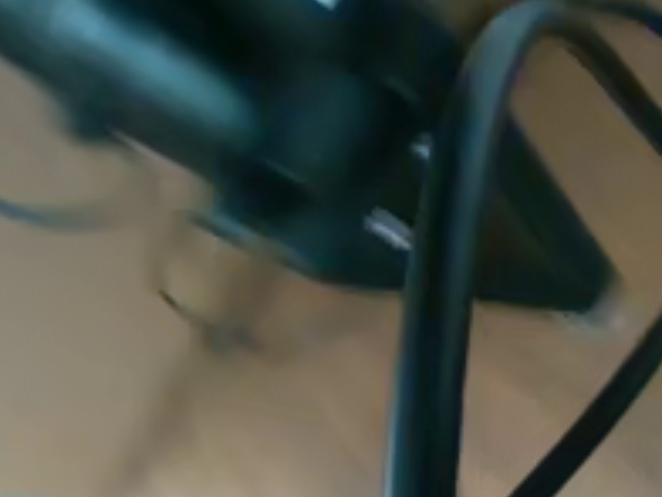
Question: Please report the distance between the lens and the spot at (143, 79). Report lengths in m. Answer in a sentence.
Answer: The camera sees the spot at (143, 79) at a depth of 0.25 metres.

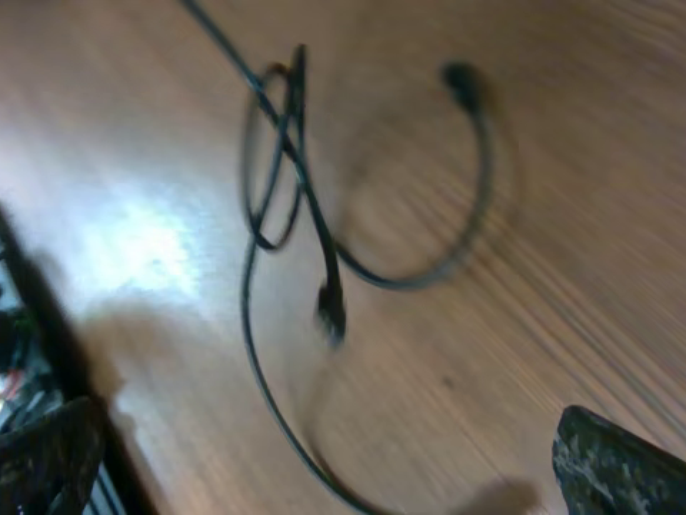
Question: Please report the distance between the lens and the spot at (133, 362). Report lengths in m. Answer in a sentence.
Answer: The camera sees the spot at (133, 362) at a depth of 0.41 metres.

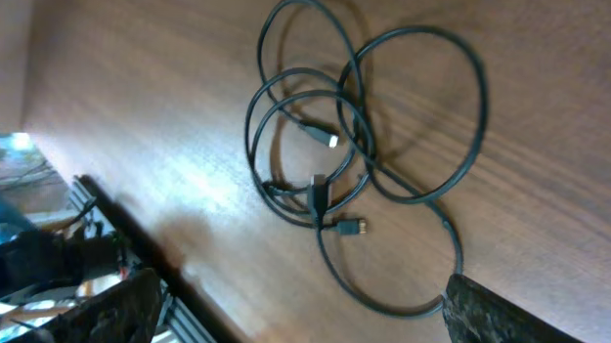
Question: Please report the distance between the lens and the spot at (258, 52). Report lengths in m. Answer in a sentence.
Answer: The camera sees the spot at (258, 52) at a depth of 0.35 metres.

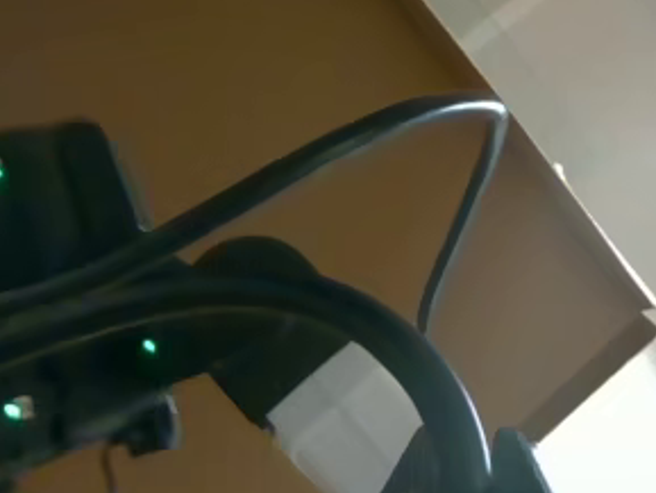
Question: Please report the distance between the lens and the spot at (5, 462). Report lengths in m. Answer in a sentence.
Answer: The camera sees the spot at (5, 462) at a depth of 0.29 metres.

